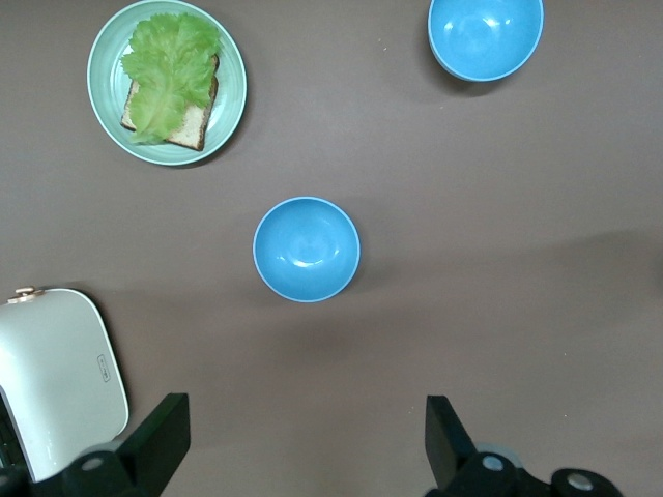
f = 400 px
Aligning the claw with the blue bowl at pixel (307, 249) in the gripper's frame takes 2.8 cm to the left and 3.3 cm up.
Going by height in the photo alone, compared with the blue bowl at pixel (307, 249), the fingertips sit lower.
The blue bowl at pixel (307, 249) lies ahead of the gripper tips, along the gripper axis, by 39.2 cm.
